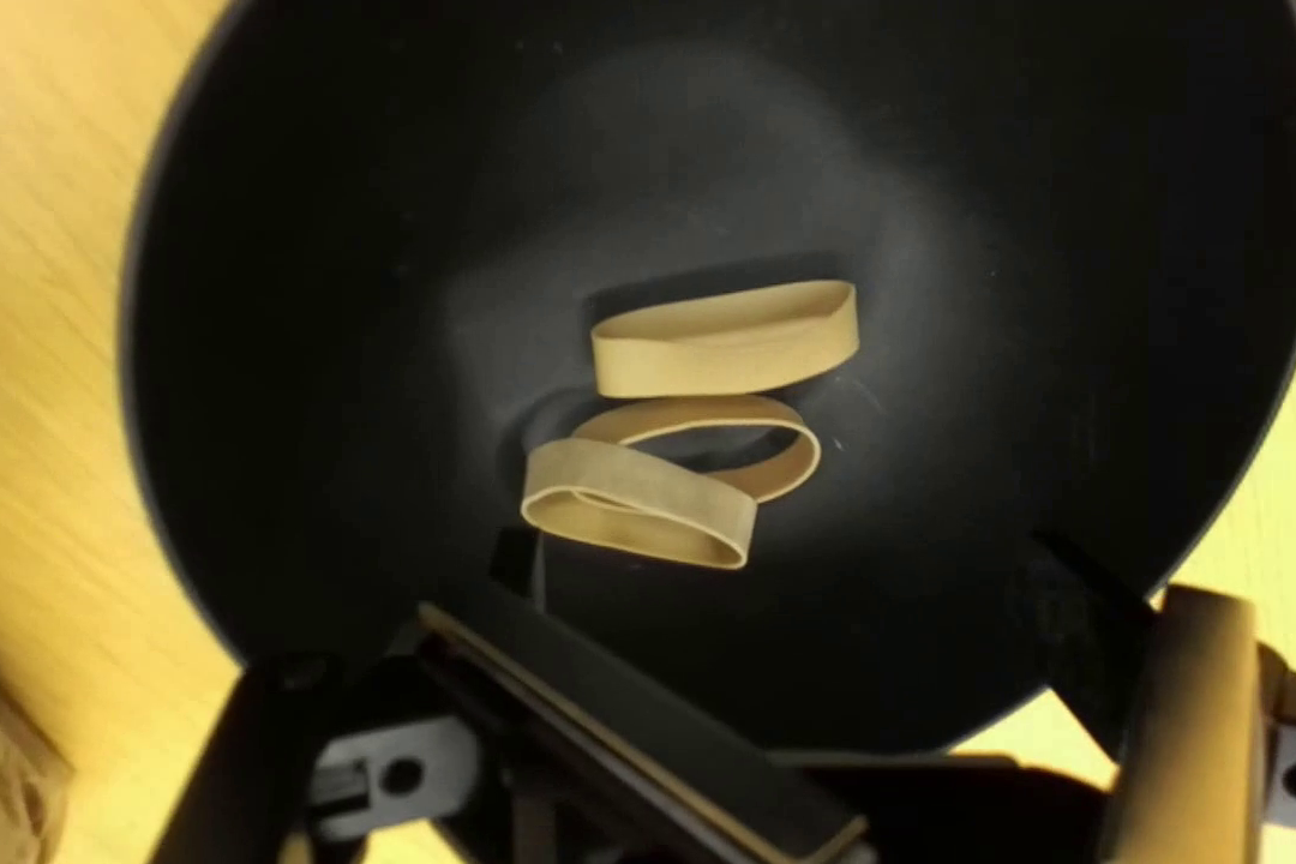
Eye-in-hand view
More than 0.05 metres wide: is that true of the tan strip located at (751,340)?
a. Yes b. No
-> b. No
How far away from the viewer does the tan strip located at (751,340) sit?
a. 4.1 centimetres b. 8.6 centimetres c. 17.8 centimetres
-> c. 17.8 centimetres
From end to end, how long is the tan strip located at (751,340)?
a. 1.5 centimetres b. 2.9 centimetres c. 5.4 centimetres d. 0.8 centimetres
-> c. 5.4 centimetres
